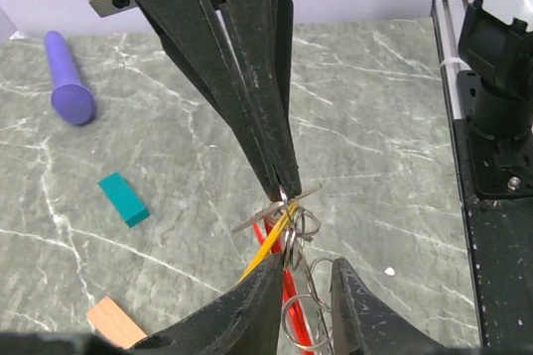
**From the camera's view, does the teal block at pixel (123,197) add to the count of things on the gripper's right side?
A: no
B: yes**
A

**If the gripper and the teal block at pixel (123,197) were listed in the camera's left-to-right order, would the teal block at pixel (123,197) come last?
A: yes
B: no**
B

**Suppose the robot wants the salmon block at pixel (116,321) dead centre in its view. Should it rotate the camera right or left?
A: right
B: left**
B

